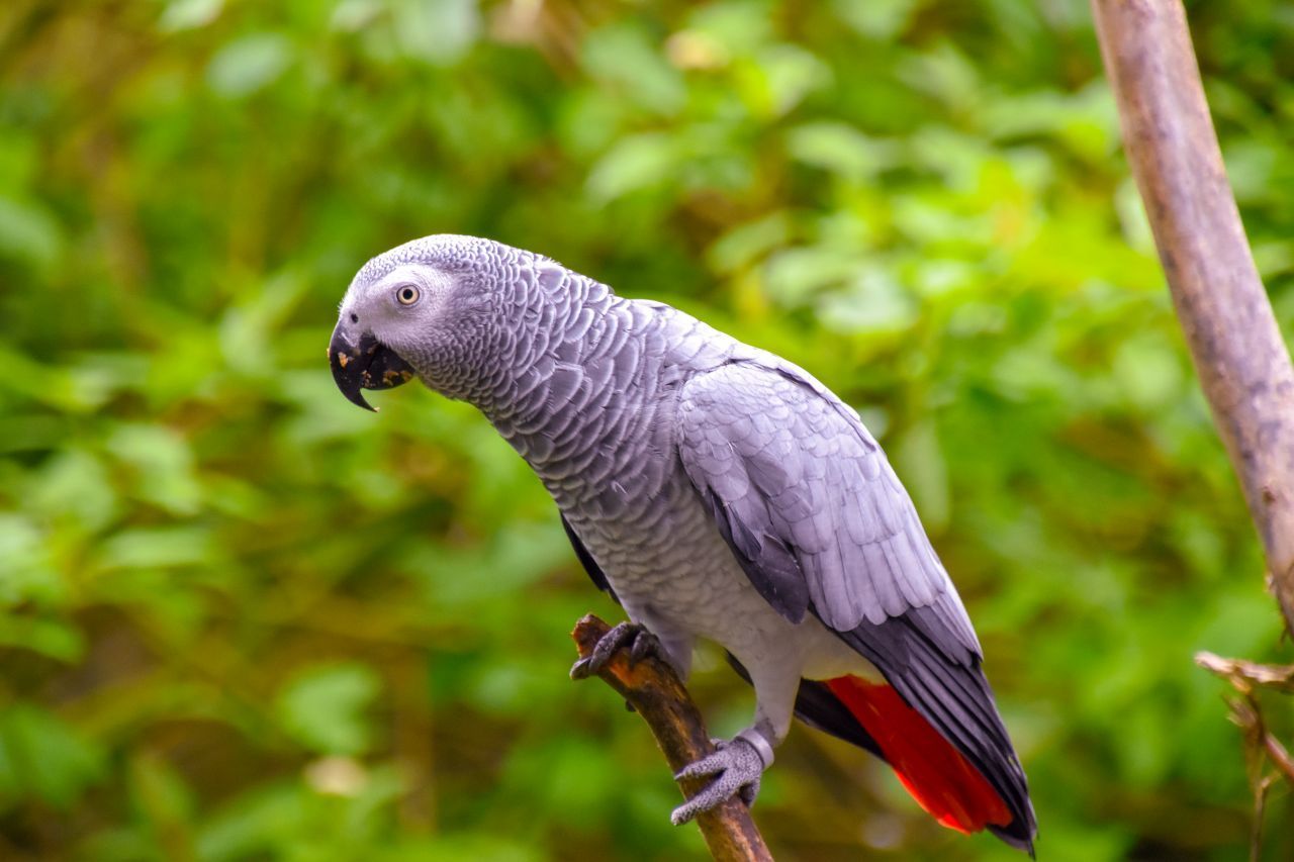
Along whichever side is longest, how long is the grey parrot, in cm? 32.0
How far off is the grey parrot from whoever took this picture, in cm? 65.6
